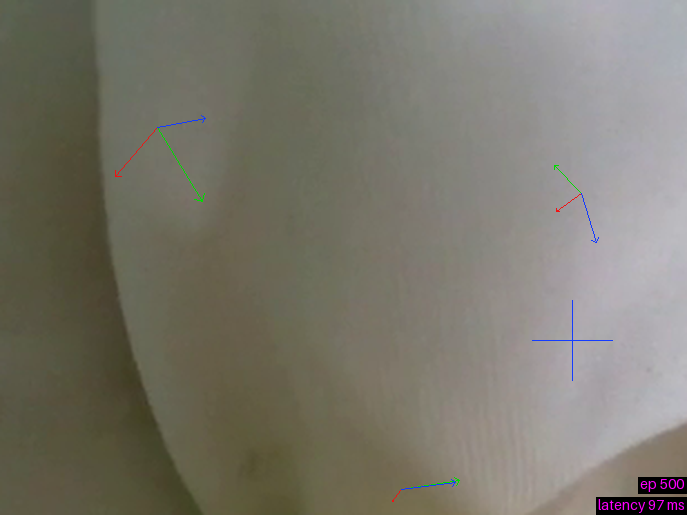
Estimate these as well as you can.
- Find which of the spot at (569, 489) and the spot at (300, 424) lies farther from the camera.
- The spot at (569, 489)
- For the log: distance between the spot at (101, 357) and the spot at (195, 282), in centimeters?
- 1.1 centimetres
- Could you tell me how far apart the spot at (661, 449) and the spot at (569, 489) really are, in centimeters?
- 2.9 centimetres
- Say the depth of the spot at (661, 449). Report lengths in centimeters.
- 14.7 centimetres
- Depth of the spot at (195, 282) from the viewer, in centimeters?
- 8.2 centimetres
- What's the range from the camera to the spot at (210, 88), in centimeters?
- 8.2 centimetres
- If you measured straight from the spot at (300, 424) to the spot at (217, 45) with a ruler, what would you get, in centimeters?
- 3.6 centimetres
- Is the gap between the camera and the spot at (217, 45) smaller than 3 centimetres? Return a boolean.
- False
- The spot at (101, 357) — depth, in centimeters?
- 7.9 centimetres
